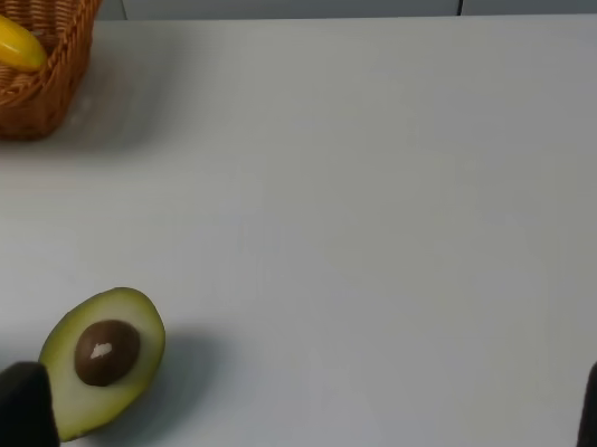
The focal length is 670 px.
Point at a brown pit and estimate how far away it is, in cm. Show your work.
Location: (103, 359)
Endpoints: (75, 353), (139, 353)
Span in pixels = 139 - 75 = 64 px
Real span ≈ 3.5 cm
Depth = focal length · real span / span in pixels = 670 · 3.5 / 64 = 36.6 cm
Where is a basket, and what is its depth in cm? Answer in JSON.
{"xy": [10, 96], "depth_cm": 49.9}
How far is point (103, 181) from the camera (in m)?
0.53
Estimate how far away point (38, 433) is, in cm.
11.1
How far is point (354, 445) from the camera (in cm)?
38.0
